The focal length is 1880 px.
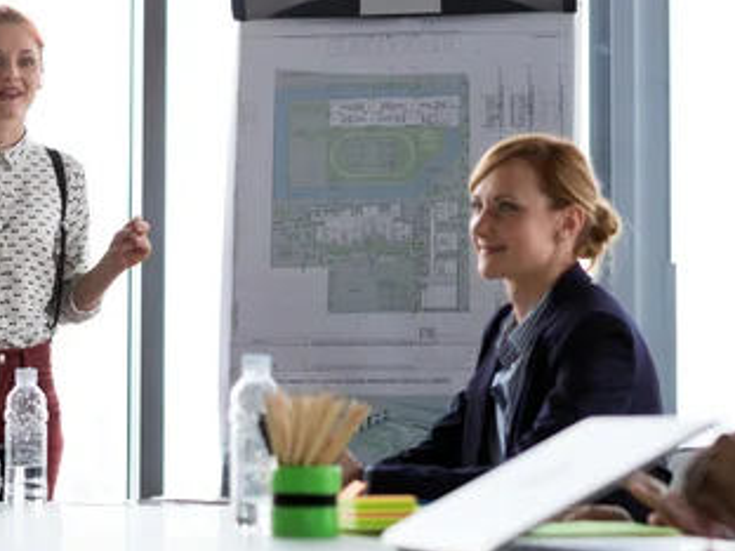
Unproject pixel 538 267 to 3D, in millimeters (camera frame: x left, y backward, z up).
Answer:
(-318, -3511, 16)

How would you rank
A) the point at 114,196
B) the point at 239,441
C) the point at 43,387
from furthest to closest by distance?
the point at 114,196 > the point at 43,387 > the point at 239,441

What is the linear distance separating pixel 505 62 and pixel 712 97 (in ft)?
3.07

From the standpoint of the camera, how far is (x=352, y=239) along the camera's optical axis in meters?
4.49

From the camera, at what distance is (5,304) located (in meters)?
4.26

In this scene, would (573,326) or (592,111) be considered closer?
(573,326)

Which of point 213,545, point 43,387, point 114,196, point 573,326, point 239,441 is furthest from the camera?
point 114,196

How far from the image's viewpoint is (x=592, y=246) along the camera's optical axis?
3.64m

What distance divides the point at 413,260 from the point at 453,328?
0.19m

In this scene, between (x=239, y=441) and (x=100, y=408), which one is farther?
(x=100, y=408)

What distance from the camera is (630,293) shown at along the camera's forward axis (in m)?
5.21

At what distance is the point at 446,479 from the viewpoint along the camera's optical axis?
3014 mm

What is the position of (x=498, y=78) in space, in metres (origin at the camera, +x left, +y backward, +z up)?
(-0.31, -4.47, 0.47)

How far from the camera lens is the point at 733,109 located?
517 cm

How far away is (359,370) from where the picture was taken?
14.6 ft

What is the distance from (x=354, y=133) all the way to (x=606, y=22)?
1026 millimetres

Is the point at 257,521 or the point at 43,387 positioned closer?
the point at 257,521

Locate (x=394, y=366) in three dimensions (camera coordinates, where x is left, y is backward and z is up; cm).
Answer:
(-6, -446, -21)

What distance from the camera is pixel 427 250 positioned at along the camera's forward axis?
448cm

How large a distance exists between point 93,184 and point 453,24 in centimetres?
120

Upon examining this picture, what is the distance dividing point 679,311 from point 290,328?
126cm

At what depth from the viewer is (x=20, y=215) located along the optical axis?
14.2 feet

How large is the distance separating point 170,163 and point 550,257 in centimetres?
188
